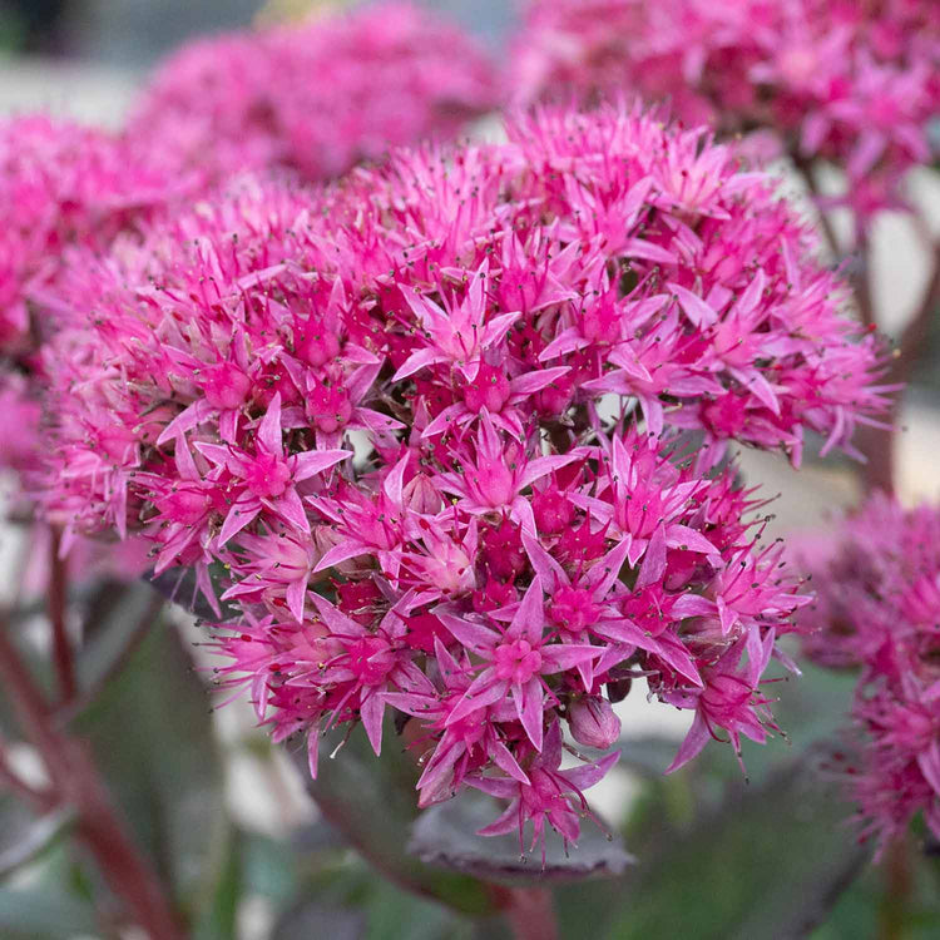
1. How wide is the cluster of buds located at (471,439), for grasping purposes? Use meters.
Around 0.080 m across.
